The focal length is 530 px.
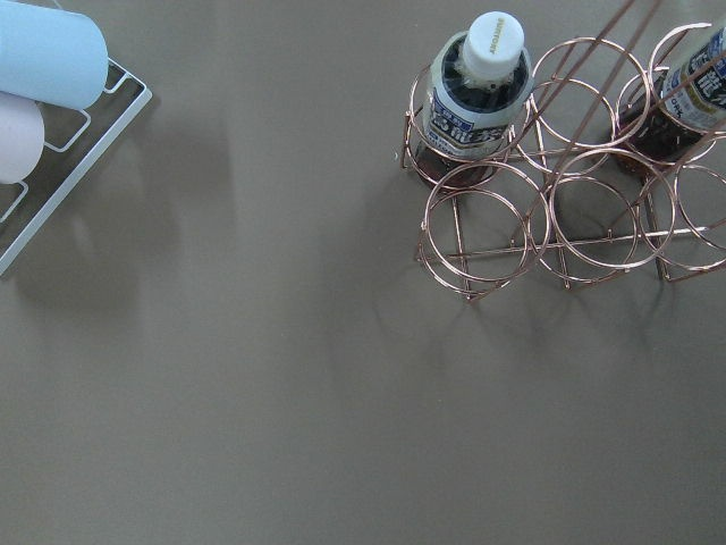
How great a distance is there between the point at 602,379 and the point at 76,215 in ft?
1.63

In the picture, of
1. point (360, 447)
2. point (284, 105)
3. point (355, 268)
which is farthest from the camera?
point (284, 105)

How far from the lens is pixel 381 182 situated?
0.49m

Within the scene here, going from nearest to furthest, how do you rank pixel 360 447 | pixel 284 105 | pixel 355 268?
1. pixel 360 447
2. pixel 355 268
3. pixel 284 105

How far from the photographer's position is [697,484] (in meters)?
0.43

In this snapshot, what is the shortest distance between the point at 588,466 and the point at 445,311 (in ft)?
0.57

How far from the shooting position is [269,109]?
50.7 centimetres

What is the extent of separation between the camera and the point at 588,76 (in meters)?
0.50

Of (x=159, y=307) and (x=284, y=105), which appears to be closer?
(x=159, y=307)

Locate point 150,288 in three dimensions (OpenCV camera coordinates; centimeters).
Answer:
(-19.3, 1.2, 47.9)

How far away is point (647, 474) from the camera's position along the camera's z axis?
437 millimetres

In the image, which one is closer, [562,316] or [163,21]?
[562,316]

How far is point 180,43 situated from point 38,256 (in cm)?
24.6

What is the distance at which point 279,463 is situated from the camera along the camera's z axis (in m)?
0.45

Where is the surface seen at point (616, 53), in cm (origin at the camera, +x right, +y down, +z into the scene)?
(24.3, -21.3, 50.5)

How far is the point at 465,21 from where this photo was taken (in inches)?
20.40

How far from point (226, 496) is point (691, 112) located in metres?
0.46

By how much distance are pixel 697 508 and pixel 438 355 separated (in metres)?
0.24

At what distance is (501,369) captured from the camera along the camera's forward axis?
456 mm

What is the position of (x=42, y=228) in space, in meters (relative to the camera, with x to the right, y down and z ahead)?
(-0.300, -0.044, 0.493)

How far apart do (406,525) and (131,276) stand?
0.33 metres

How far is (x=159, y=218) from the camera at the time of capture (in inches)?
19.31
